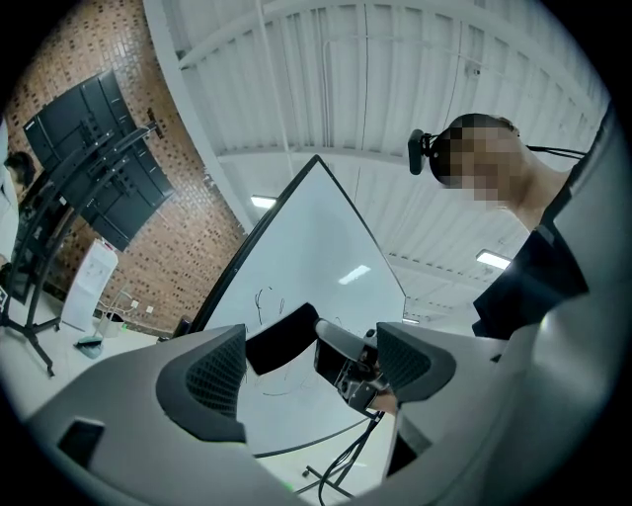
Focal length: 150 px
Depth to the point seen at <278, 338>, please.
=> 0.17m
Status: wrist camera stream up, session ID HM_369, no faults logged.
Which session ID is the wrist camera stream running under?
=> HM_369
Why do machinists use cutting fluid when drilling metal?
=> It cools and lubricates the cut, so the bit lasts longer and the hole comes out cleaner.
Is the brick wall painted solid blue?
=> No, it's brownish tan.
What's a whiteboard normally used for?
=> It's for writing or drawing with dry-erase markers that can be wiped off.
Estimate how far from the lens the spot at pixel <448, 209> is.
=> 1.49m
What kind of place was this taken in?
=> Indoors, in an industrial-style workspace
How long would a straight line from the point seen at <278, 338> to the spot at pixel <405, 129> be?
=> 1.82m
